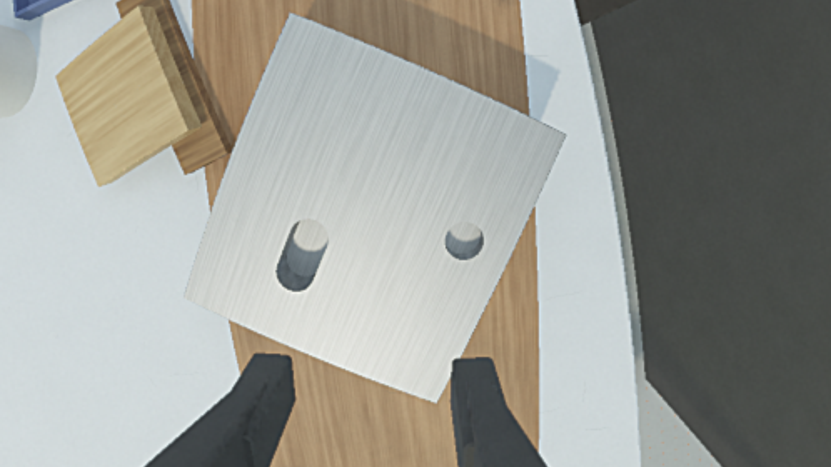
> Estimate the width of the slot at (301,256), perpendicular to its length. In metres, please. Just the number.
0.021
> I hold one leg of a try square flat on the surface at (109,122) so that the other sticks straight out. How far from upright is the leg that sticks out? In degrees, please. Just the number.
13
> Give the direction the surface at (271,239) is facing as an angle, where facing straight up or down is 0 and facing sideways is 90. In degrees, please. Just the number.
0
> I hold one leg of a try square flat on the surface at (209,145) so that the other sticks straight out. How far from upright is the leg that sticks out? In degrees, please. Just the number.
0
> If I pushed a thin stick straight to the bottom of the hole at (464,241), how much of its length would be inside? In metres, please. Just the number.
0.013
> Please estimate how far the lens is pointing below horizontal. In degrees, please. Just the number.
77
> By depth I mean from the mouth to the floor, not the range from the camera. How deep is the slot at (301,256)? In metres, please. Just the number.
0.028
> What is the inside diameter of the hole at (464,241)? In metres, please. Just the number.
0.021
